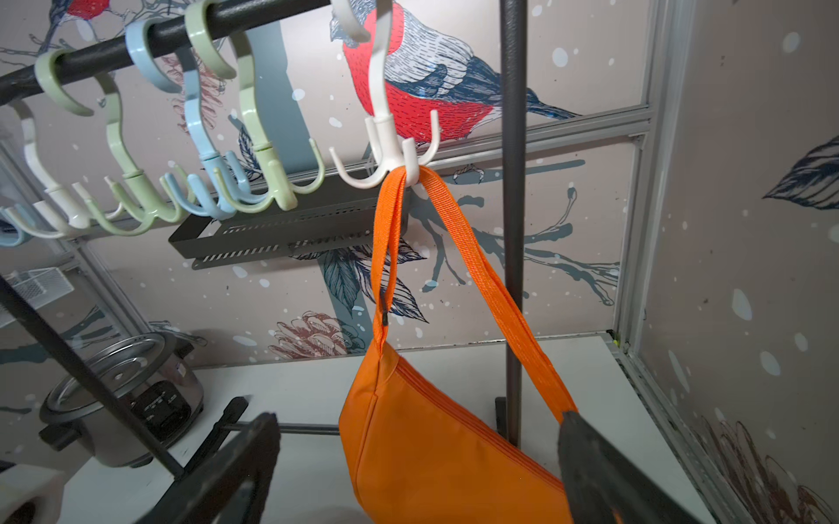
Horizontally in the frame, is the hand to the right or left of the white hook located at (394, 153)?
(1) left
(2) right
(2) right
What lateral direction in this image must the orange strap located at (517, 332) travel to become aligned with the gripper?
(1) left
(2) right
(1) left
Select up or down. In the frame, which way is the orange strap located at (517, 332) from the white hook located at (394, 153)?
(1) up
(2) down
(2) down
